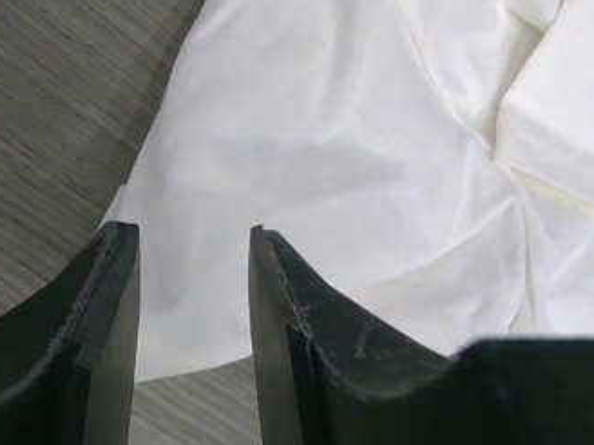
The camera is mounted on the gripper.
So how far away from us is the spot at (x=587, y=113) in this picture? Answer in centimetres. about 28.6cm
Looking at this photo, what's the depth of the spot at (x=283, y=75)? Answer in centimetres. about 24.0cm
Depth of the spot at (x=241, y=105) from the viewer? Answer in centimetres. about 23.4cm
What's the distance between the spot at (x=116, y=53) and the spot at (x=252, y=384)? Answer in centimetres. about 12.4cm
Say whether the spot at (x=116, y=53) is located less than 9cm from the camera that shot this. no
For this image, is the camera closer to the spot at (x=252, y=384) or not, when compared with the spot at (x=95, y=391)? no
